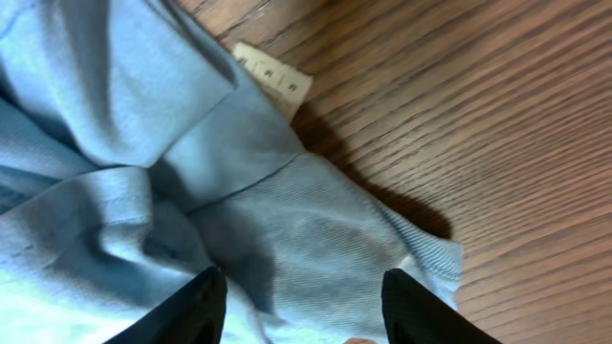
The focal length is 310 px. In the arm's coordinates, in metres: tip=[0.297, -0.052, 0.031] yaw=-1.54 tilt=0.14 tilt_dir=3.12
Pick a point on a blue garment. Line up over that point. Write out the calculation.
Blue garment: pixel (164, 181)
Where the gripper would land: (303, 222)
Error right in the image ≈ -0.051 m
Error up in the image ≈ 0.017 m
Image right, in the arm's axes = (cos(yaw), sin(yaw)) = (cos(-1.54), sin(-1.54)) = (0.031, -1.000)
Image up, in the arm's axes = (-sin(yaw), cos(yaw)) = (1.000, 0.031)
Move = error right * image right + error up * image up = -0.051 * (0.031, -1.000) + 0.017 * (1.000, 0.031) = (0.015, 0.052) m
Target = tip + move = (0.297, -0.052) + (0.015, 0.052) = (0.312, 0.000) m
Distance to move = sqrt(0.015^2 + 0.052^2) = 0.054 m
Already lined up (within 0.02 m)? 0.054 >= 0.02, so no
